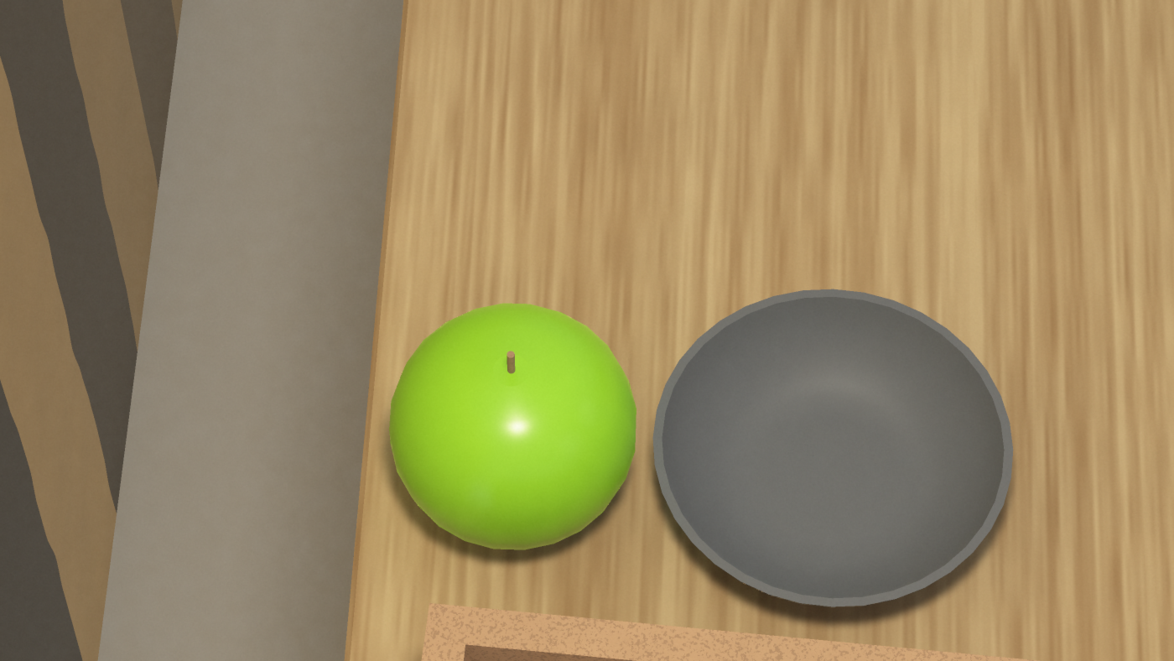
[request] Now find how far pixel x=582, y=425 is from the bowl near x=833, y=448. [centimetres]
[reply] 10.8 cm
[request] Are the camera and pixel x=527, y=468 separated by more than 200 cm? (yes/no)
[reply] no
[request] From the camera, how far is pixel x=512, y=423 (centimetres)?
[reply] 109.8 cm
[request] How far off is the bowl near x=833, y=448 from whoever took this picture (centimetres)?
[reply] 117.0 cm
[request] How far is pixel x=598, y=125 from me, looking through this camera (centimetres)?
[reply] 124.0 cm
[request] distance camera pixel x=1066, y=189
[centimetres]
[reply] 122.7 cm
